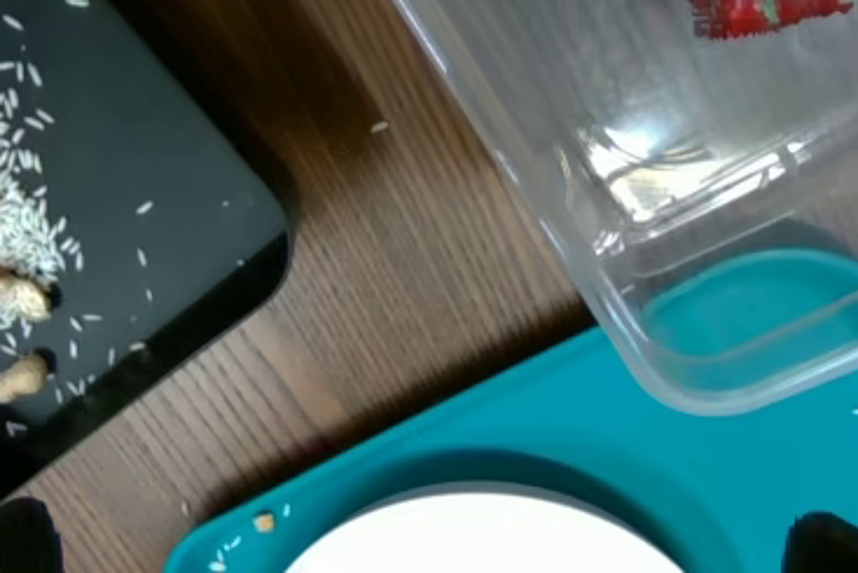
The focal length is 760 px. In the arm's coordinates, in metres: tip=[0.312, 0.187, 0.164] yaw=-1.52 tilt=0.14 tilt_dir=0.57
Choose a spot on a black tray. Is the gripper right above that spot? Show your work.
Black tray: at (132, 150)
Where the gripper would land: (457, 207)
Offset right in the picture ~ -0.110 m
Offset up in the picture ~ 0.018 m
Picture right, in the arm's axes = (cos(yaw), sin(yaw)) = (cos(-1.52), sin(-1.52)) = (0.051, -0.999)
Picture up, in the arm's axes = (-sin(yaw), cos(yaw)) = (0.999, 0.051)
Move = offset right * picture right + offset up * picture up = -0.110 * (0.051, -0.999) + 0.018 * (0.999, 0.051) = (0.012, 0.111) m
Goal = tip + move = (0.312, 0.187) + (0.012, 0.111) = (0.324, 0.298) m
Distance to move = sqrt(0.012**2 + 0.111**2) = 0.112 m
Lined up (within 0.02 m)? 0.112 >= 0.02, so no
